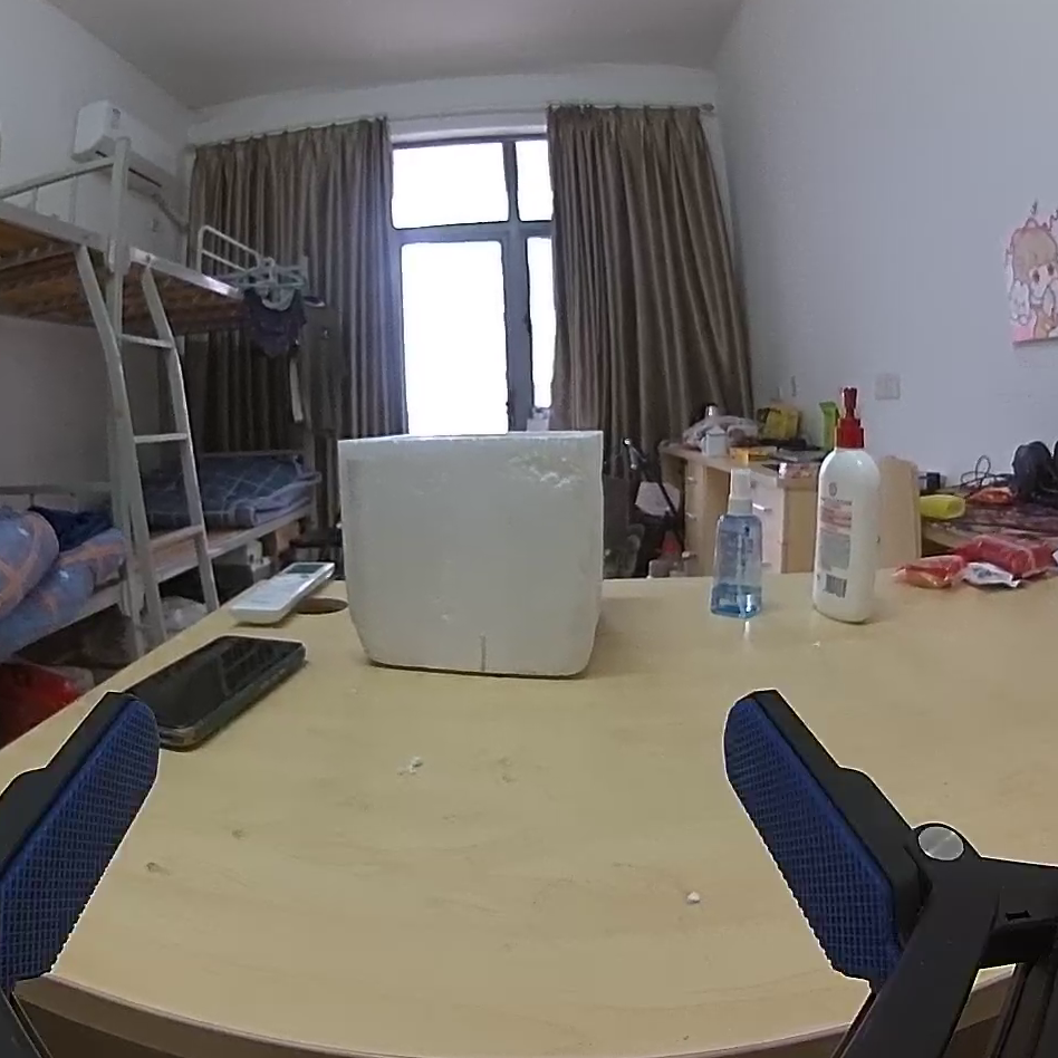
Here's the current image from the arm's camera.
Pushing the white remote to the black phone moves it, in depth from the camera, closer
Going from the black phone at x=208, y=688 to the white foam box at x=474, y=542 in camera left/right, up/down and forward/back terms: 170 mm right, 91 mm up and 46 mm forward.
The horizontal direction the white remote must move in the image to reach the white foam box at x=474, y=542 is right.
